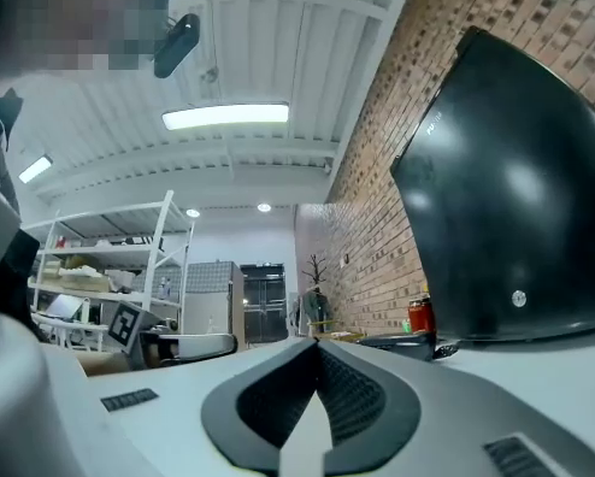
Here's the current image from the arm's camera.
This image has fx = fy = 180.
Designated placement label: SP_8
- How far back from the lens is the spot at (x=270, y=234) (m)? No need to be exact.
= 5.6
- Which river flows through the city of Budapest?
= The Danube flows through the city of Budapest.
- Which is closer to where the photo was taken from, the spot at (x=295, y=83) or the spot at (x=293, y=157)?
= spot at (x=295, y=83)
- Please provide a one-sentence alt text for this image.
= A wide-angle view from a gripper shows a room with a white ceiling, a brick wall and a metal shelving unit.
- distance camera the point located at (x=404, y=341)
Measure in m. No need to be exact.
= 0.2
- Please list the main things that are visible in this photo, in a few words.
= Shelving unit, brick wall, ceiling lights, coat rack, dark panel, gripper
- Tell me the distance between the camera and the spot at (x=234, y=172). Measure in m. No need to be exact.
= 2.3
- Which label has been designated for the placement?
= The designated placement label is SP_8.
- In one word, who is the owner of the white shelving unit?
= Unknown
